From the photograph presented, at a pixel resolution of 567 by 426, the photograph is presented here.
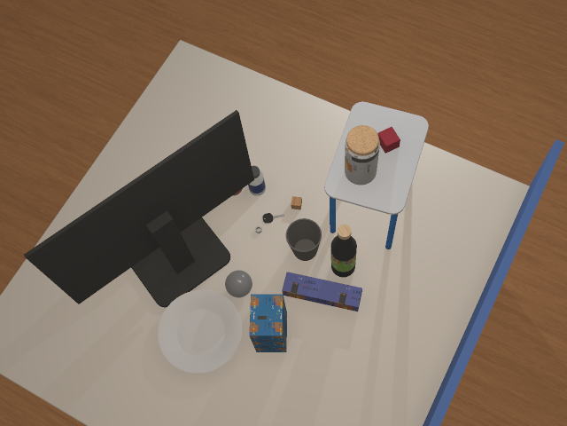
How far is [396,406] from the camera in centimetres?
163.8

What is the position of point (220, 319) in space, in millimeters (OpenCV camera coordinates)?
(-154, 258, 1744)

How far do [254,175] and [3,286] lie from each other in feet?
3.91

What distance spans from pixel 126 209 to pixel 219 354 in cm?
45.7

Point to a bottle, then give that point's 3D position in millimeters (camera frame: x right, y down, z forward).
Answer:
(257,183), at (-66, -75, 1811)

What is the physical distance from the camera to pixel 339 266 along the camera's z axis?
1703 mm

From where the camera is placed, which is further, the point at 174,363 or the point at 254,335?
the point at 174,363

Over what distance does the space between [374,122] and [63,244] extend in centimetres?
73.4

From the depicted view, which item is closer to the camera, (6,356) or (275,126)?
(6,356)

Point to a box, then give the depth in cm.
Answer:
(268, 323), 157.4 cm

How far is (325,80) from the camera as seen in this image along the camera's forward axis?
2740 mm

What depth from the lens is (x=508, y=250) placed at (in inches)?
60.43

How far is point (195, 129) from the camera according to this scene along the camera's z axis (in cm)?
197.0

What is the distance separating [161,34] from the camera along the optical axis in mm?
2879

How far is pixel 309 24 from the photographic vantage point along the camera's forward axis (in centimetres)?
285.1

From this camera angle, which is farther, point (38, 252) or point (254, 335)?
point (254, 335)

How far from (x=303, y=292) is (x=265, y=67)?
130.6 cm

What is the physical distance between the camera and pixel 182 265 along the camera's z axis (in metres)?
1.77

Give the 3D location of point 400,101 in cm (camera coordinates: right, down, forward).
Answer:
(44.0, -41.7, 268.0)
